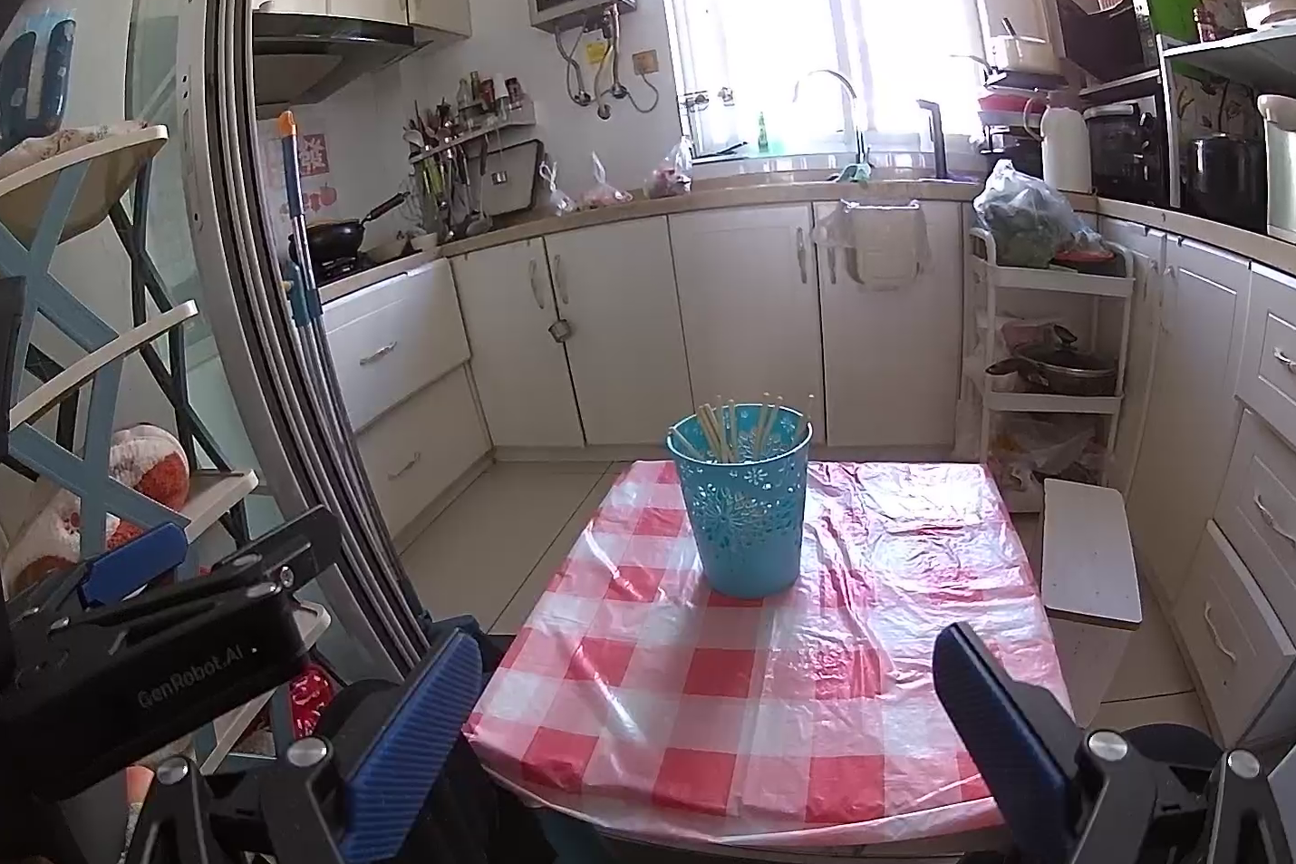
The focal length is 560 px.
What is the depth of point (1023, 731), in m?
0.074
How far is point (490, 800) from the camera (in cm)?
36.7
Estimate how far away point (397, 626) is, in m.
0.610
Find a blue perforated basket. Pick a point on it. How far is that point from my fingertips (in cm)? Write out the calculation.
Where the fingertips would meet: pixel (711, 631), depth ≈ 12.9 cm
Blue perforated basket: pixel (745, 510), depth ≈ 47.6 cm
Ahead = object depth − fingertip depth = 47.6 − 12.9 = 34.7 cm
Right of the fingertips ≈ 3.1 cm
Down from the fingertips ≈ -0.8 cm
Straight-line distance = √(ahead² + right² + down²) = √(34.7² + 3.1² + (-0.8)²) = 34.8 cm
